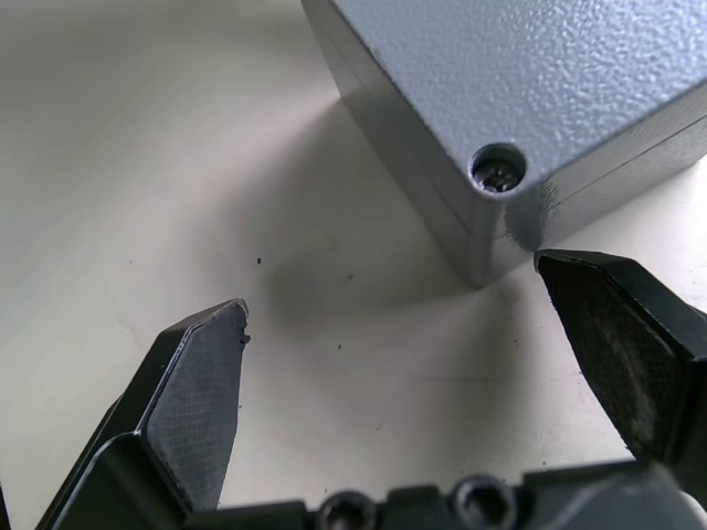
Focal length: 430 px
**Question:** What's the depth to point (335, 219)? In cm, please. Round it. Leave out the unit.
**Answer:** 12

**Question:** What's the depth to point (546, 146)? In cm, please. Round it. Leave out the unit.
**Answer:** 6

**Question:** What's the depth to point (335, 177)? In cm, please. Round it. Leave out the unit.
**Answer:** 13

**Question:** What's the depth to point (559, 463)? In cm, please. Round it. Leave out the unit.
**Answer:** 10

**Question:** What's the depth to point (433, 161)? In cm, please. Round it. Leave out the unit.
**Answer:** 8

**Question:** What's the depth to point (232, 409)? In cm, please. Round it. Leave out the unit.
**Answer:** 9

